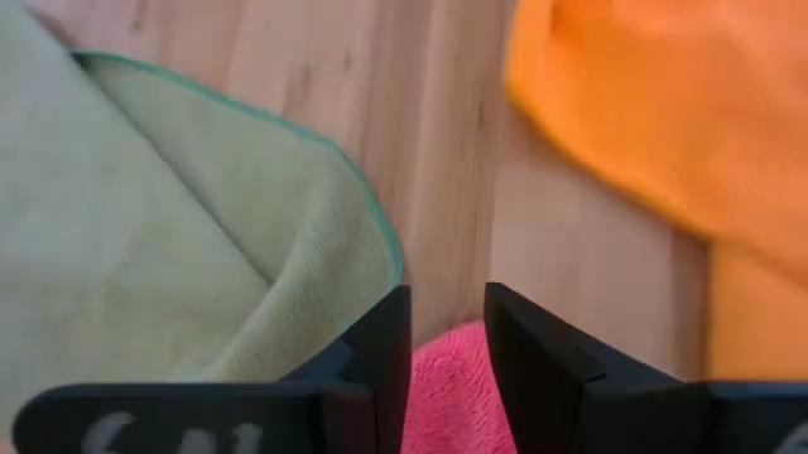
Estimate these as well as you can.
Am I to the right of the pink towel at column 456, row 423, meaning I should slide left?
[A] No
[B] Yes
A
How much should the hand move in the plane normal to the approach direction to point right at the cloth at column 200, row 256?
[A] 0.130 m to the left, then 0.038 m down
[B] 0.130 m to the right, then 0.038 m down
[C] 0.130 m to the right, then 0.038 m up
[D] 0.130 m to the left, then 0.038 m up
A
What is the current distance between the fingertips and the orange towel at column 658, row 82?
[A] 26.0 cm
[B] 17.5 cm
B
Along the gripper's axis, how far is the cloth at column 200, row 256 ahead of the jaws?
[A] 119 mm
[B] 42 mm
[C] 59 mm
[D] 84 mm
A
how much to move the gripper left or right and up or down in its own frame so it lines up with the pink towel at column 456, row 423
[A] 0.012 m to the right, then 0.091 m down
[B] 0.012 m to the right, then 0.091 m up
A
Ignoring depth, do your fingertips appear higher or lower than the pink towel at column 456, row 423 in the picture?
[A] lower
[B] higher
B
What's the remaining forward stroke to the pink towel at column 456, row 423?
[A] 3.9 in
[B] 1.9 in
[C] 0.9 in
B
